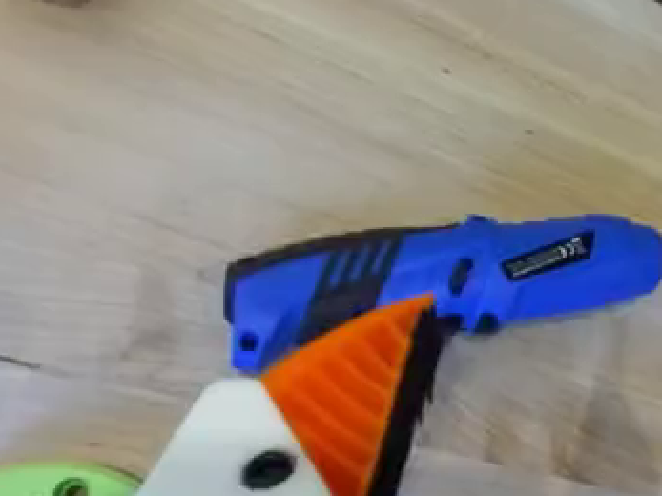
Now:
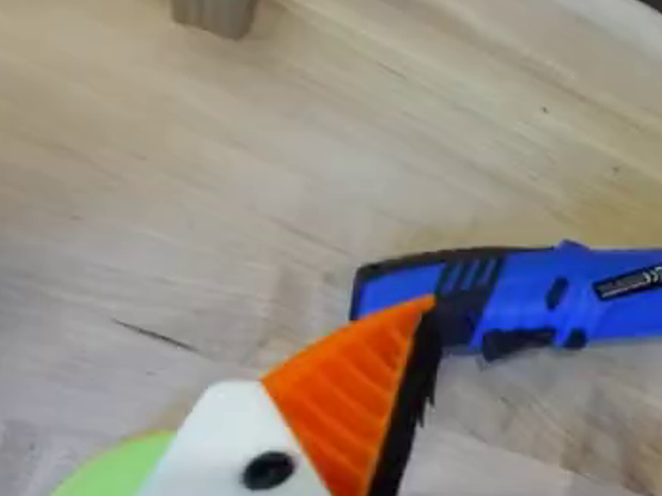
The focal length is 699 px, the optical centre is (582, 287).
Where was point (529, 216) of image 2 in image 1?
[434, 190]
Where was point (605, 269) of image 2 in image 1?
[516, 246]
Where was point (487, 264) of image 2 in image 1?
[380, 248]
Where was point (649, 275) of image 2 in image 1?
[565, 249]
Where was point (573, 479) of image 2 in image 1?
[498, 472]
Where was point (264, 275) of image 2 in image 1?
[124, 277]
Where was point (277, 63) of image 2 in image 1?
[126, 35]
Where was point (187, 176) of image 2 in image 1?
[22, 170]
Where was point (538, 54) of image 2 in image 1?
[437, 9]
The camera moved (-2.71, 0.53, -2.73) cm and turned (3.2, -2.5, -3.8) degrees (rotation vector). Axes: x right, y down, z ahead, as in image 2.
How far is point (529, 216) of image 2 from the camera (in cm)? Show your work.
Same point in image 1: (434, 190)
Lens distortion: small
With the camera's turn undone = (434, 190) rotated by (-3.2, 2.5, 3.8) degrees = (472, 222)
Parallax in x = 472 - 529 = -57 px
Pixels from centre = 472 - 582 = -110 px
Depth = (focal length · move right - pixels from centre · move ahead) / parallax = (699 · (-2.71) - (-110) · (-2.73)) / (-57) = (-1894.29 - 300.3) / (-57) = -2194.59 / (-57) = 38.5 cm
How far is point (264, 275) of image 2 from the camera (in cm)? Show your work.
Same point in image 1: (124, 277)
Lens distortion: small
With the camera's turn undone = (124, 277) rotated by (-3.2, 2.5, 3.8) degrees = (167, 287)
Parallax in x = 167 - 264 = -97 px
Pixels from centre = 167 - 582 = -415 px
Depth = (focal length · move right - pixels from centre · move ahead) / parallax = (699 · (-2.71) - (-415) · (-2.73)) / (-97) = (-1894.29 - 1132.95) / (-97) = -3027.24 / (-97) = 31.2 cm
